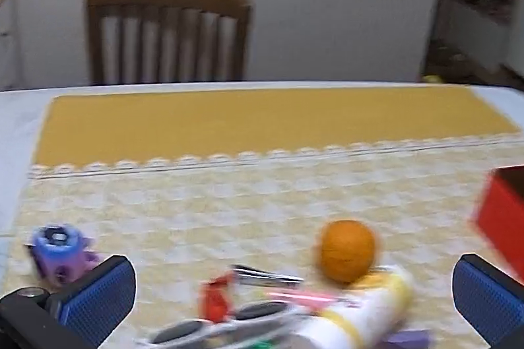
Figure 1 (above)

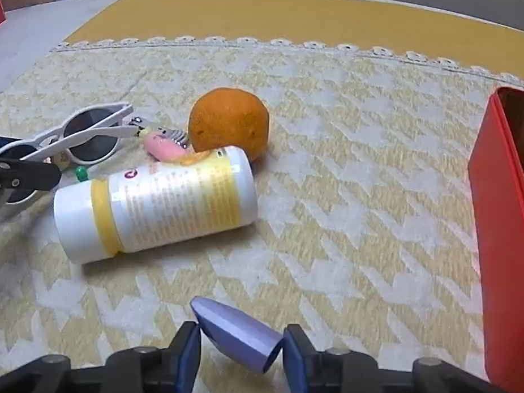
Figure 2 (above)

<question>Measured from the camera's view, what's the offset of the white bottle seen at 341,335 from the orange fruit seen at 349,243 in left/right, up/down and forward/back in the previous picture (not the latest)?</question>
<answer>13 millimeters to the left, 48 millimeters down and 82 millimeters back</answer>
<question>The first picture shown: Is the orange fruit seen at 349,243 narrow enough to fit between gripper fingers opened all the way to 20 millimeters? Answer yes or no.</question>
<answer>no</answer>
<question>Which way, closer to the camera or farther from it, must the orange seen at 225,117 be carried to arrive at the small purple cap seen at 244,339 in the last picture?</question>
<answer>closer</answer>
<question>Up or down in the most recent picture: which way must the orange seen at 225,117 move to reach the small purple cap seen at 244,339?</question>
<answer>down</answer>
